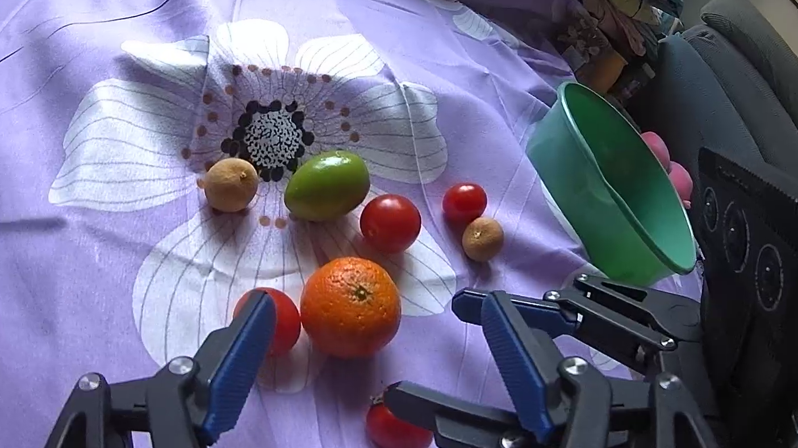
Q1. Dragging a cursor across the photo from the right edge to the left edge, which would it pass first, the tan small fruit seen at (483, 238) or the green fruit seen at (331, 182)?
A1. The tan small fruit

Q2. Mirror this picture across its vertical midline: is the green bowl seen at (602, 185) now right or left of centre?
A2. Left

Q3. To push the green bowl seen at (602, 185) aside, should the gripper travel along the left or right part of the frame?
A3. Right

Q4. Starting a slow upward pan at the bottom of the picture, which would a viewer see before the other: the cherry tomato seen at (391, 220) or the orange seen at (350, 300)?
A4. The orange

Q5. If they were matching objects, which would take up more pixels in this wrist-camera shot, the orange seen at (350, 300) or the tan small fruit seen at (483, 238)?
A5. The orange

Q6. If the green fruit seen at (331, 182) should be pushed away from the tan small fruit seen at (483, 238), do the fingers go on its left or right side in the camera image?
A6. Right

